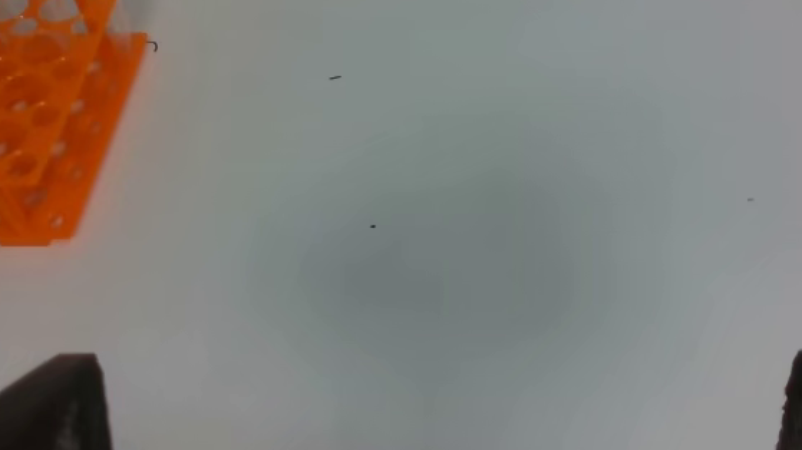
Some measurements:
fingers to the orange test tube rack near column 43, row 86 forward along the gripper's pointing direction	0.38 meters
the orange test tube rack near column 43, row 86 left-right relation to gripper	Left
